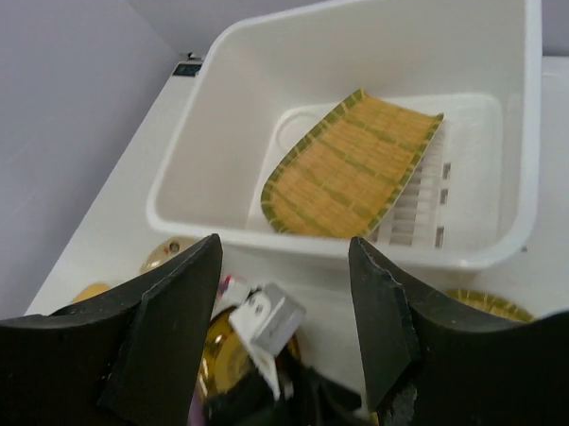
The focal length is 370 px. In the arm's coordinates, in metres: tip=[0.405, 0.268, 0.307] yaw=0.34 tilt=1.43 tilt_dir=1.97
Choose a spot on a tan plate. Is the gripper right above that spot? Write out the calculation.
Tan plate: at (485, 302)
Going straight down, the gripper lands at: (412, 351)
Error right in the image ≈ 0.076 m
Error up in the image ≈ 0.035 m
Image right, in the arm's axes = (cos(yaw), sin(yaw)) = (cos(0.34), sin(0.34)) = (0.943, 0.333)
Image up, in the arm's axes = (-sin(yaw), cos(yaw)) = (-0.333, 0.943)
Move = error right × image right + error up × image up = 0.076 × (0.943, 0.333) + 0.035 × (-0.333, 0.943) = (0.060, 0.058) m
New position = tip + move = (0.405, 0.268) + (0.060, 0.058) = (0.465, 0.326) m
Length of the move = √(0.060² + 0.058²) = 0.083 m
Lined up (within 0.02 m)? 0.083 ≥ 0.02, so no
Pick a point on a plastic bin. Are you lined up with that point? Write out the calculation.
Plastic bin: at (447, 43)
Going straight down, the gripper lands at: (412, 351)
Error right in the image ≈ 0.099 m
Error up in the image ≈ 0.284 m
Image right, in the arm's axes = (cos(yaw), sin(yaw)) = (cos(0.34), sin(0.34)) = (0.943, 0.333)
Image up, in the arm's axes = (-sin(yaw), cos(yaw)) = (-0.333, 0.943)
Move = error right × image right + error up × image up = 0.099 × (0.943, 0.333) + 0.284 × (-0.333, 0.943) = (-0.001, 0.301) m
New position = tip + move = (0.405, 0.268) + (-0.001, 0.301) = (0.404, 0.569) m
Length of the move = √((-0.001)² + 0.301²) = 0.301 m
Lined up (within 0.02 m)? 0.301 ≥ 0.02, so no
